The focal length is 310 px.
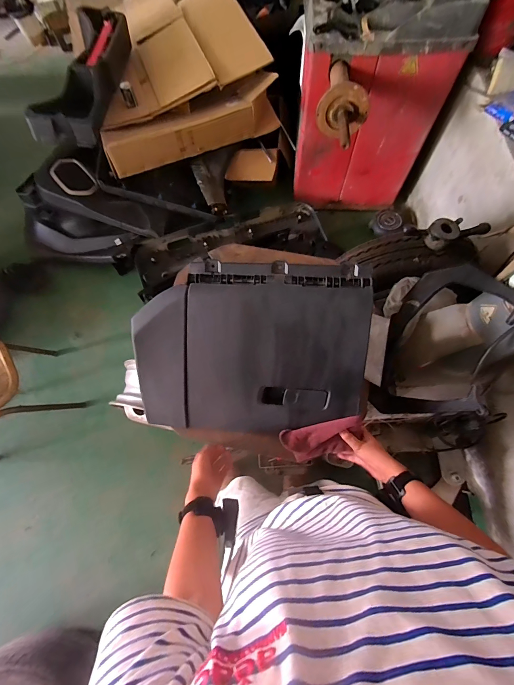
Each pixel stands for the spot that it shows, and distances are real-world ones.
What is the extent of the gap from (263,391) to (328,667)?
0.480 metres

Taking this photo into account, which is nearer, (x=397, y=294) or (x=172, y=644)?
(x=172, y=644)

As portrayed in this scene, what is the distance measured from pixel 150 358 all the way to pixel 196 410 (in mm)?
154

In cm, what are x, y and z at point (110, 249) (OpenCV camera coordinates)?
(-73.4, -46.8, 153.9)

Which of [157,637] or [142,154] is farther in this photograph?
[142,154]

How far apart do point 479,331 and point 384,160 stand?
1.134m

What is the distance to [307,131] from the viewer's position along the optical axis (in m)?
1.362

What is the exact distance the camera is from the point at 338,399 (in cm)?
61.6

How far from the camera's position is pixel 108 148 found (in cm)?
126.2

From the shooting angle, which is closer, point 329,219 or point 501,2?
point 501,2

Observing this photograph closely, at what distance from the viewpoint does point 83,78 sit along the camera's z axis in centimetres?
115.5

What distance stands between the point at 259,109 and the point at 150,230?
733 millimetres

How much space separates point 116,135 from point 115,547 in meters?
1.619

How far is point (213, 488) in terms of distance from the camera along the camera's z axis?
23.31 inches

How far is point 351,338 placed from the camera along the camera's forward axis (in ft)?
1.848

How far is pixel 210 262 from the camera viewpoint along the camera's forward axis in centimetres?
59.1

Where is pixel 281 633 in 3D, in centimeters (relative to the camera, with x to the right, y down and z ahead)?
(1.5, 18.2, 19.2)

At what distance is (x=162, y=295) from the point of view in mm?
583

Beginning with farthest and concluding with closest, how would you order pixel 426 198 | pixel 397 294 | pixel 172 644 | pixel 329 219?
pixel 329 219
pixel 426 198
pixel 397 294
pixel 172 644

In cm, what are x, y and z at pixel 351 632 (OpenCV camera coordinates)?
(5.8, 17.8, 18.8)

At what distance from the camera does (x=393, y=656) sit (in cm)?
17.2

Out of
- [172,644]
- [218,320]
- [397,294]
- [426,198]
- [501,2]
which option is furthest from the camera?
[426,198]

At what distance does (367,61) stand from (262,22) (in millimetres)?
709
